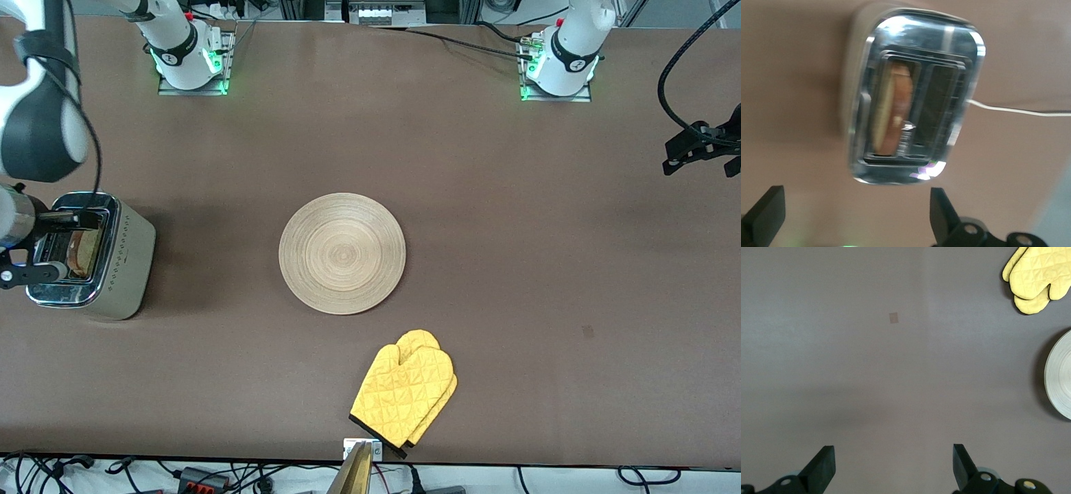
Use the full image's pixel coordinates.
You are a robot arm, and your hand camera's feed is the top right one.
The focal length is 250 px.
The left-right offset of the toaster at (916,96) with respect to the end effector is 64 millimeters right.
The forward distance from the fingertips along the gripper's axis to the toaster at (916,96) is 159 millimeters.
The planar move that aligns the end effector with the bread at (891,109) is 29 millimeters right and 40 millimeters up.
For pointing at the toaster at (916,96), the required shift in the wrist image is up.
The forward offset of the bread at (891,109) from the gripper's fingertips along the approach axis is 116 millimeters.
